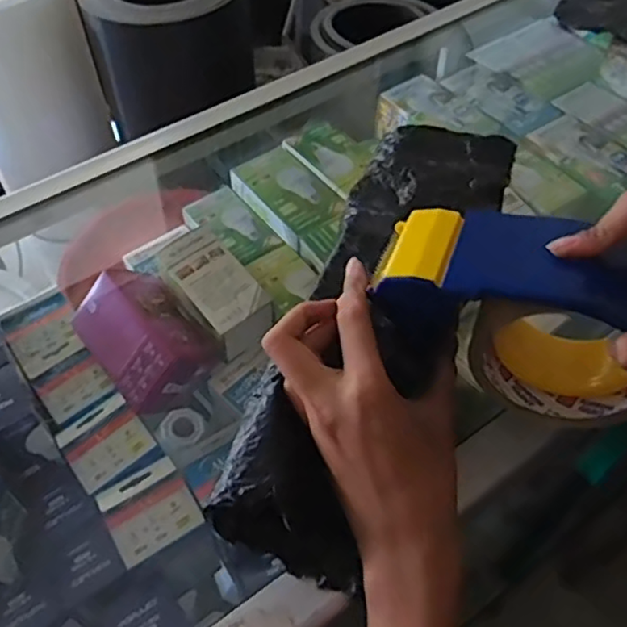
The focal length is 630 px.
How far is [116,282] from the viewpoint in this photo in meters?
0.517

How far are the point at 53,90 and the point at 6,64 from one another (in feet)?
0.256

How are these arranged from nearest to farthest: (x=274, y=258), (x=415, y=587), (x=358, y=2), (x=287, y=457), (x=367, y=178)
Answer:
1. (x=415, y=587)
2. (x=287, y=457)
3. (x=367, y=178)
4. (x=274, y=258)
5. (x=358, y=2)

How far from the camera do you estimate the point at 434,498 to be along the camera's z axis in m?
0.291

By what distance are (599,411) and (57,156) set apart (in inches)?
37.90

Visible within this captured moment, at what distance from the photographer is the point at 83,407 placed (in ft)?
1.680

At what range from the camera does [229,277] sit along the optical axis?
524 millimetres

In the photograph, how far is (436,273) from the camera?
0.985 feet

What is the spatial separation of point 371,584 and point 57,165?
37.58 inches

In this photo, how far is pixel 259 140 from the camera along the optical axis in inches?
25.61

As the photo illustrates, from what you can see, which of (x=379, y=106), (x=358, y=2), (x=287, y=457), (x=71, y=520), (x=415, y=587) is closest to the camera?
(x=415, y=587)

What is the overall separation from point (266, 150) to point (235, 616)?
1.551ft

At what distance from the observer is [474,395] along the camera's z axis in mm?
362

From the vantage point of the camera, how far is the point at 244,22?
0.977m

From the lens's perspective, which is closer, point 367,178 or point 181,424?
point 367,178

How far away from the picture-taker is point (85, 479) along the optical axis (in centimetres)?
47.5

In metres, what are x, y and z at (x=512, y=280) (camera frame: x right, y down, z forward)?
(0.091, -0.015, 0.294)

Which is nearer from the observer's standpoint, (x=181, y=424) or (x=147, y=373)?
(x=147, y=373)

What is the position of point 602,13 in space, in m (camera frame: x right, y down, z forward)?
(0.289, -0.301, 0.639)

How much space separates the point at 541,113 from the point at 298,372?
492 millimetres

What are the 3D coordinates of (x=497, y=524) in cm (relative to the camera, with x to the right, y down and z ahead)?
(38.2, 43.9, 135.5)

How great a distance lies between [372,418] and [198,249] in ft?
0.989

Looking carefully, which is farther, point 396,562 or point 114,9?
point 114,9
